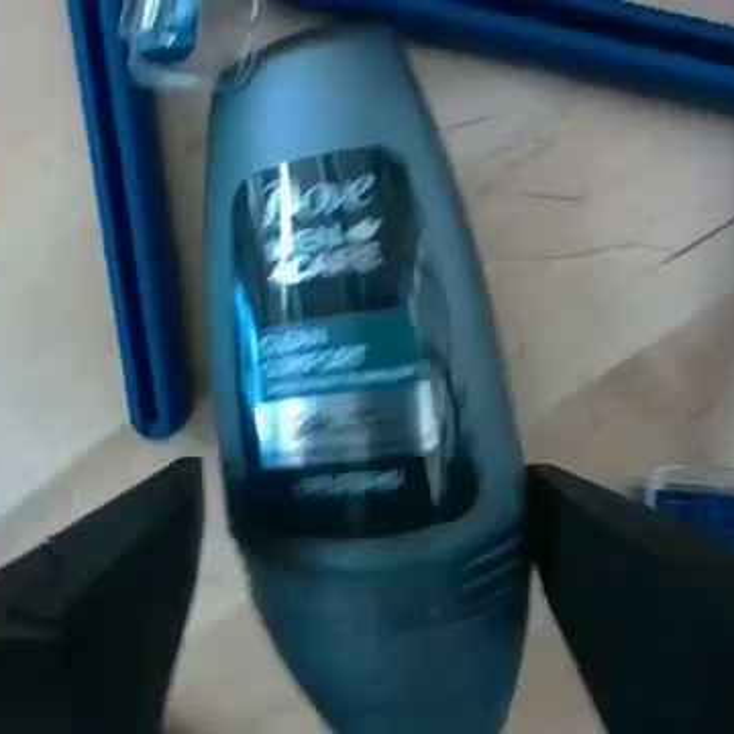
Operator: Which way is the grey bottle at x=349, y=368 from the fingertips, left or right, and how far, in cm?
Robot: 0.4 cm left.
